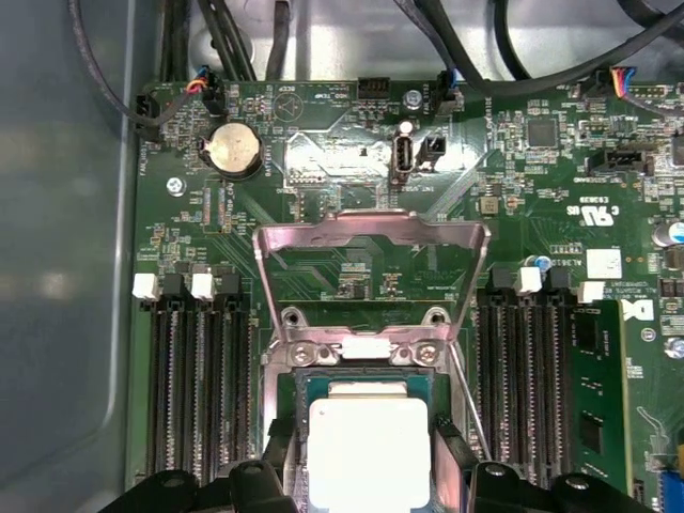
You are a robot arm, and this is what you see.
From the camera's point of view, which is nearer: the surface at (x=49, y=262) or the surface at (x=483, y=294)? The surface at (x=49, y=262).
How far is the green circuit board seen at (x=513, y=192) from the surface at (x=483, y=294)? 4.3 cm.
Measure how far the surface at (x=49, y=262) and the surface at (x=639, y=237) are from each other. 20.8 cm.
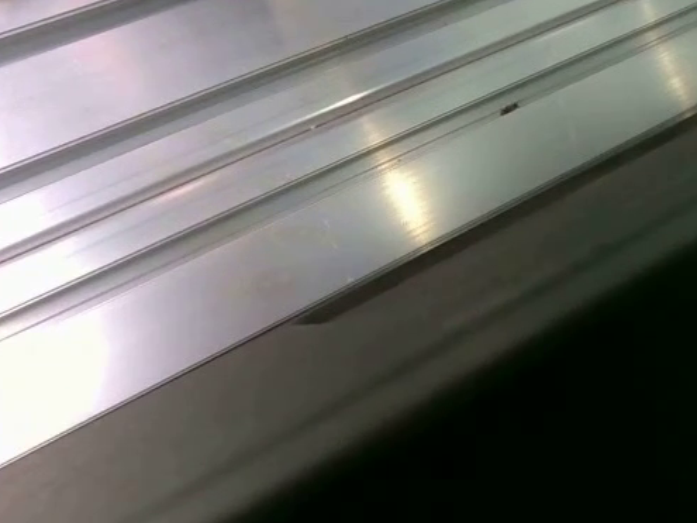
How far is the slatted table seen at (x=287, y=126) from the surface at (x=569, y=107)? 10.9 cm.
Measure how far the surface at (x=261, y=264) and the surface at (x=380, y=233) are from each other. 4.2 cm.
